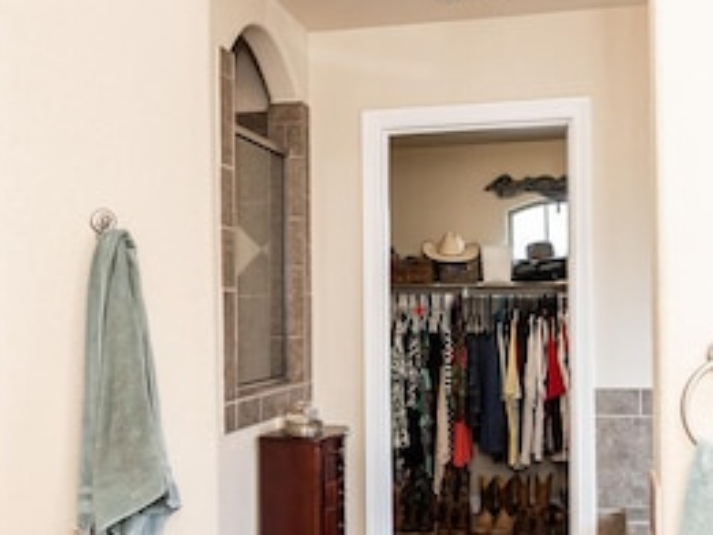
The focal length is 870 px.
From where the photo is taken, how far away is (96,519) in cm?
230

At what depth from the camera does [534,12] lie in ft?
10.9

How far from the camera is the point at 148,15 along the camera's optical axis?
8.46 feet

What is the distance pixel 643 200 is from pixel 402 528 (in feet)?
9.54

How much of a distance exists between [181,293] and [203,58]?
69cm

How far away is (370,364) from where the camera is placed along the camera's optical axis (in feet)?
11.2

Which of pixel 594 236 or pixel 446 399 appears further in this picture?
pixel 446 399

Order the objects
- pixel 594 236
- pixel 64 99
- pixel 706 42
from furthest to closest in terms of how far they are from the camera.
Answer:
pixel 594 236
pixel 64 99
pixel 706 42

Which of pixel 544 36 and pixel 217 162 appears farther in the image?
pixel 544 36

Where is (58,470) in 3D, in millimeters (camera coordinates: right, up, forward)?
(-806, -558, 2390)

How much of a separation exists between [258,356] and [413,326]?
2.18 metres

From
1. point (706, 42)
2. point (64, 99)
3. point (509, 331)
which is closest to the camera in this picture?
point (706, 42)

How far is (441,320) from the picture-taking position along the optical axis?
5165 millimetres

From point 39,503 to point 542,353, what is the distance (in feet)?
10.4

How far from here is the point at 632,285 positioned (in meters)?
3.21

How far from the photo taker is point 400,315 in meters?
5.21

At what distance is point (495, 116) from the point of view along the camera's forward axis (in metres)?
3.36

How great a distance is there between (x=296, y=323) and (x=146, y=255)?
3.19 ft

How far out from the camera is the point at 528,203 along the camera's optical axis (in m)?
5.89

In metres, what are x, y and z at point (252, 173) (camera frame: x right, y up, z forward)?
(-0.36, 0.33, 3.12)

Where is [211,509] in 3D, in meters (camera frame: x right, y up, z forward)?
(-0.42, -0.71, 2.55)

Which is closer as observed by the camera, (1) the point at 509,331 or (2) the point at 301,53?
(2) the point at 301,53

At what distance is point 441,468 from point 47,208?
3.29 metres
